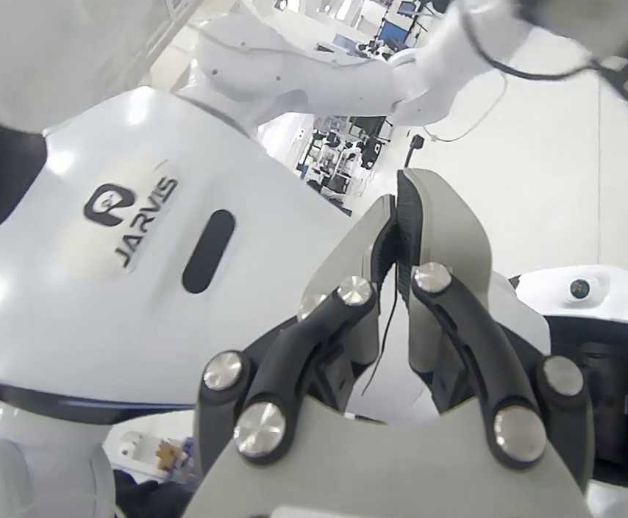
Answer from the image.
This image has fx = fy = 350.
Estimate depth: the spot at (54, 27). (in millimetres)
3544 mm
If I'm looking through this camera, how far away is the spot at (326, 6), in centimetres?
543.4 cm
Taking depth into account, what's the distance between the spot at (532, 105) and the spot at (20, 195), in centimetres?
223.8 cm
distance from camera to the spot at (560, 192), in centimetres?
136.2 cm
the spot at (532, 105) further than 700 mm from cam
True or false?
True
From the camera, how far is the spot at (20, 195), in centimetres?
30.2 cm
